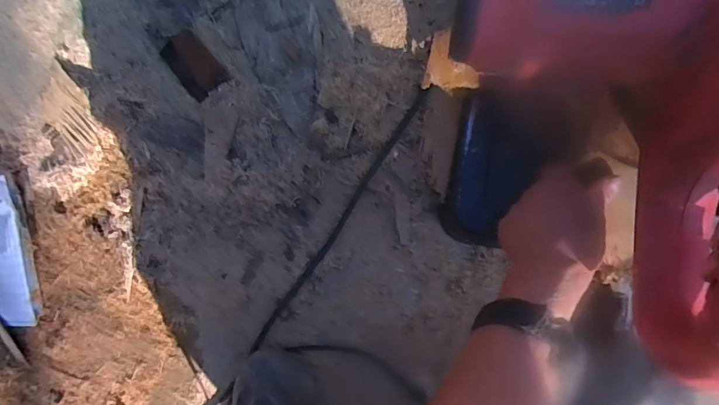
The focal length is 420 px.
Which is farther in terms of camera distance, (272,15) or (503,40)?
(272,15)

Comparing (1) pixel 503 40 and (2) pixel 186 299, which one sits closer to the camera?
(1) pixel 503 40

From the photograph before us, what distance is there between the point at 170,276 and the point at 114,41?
0.952 feet

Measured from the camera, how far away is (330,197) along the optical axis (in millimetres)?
504

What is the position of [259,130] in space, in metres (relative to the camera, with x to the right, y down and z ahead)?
(-0.118, -0.085, 0.503)

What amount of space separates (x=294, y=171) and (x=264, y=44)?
0.16 metres

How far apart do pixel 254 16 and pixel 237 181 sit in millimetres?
201

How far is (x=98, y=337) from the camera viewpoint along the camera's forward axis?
57.3cm

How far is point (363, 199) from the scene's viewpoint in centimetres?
49.9

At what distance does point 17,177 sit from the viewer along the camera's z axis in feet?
1.57

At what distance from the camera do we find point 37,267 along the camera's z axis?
487mm

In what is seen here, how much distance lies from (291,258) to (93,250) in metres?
0.26

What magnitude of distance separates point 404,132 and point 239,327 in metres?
0.30

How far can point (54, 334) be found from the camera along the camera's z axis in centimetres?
48.5

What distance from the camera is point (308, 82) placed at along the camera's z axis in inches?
19.56

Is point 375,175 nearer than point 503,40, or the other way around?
point 503,40

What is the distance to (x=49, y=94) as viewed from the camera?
0.50 meters

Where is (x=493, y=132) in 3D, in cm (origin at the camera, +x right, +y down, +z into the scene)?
(13.5, -7.0, 42.9)

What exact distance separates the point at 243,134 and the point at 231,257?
0.15 m

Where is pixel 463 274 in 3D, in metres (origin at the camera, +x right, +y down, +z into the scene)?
(0.122, 0.084, 0.496)

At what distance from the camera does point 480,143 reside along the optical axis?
432 mm
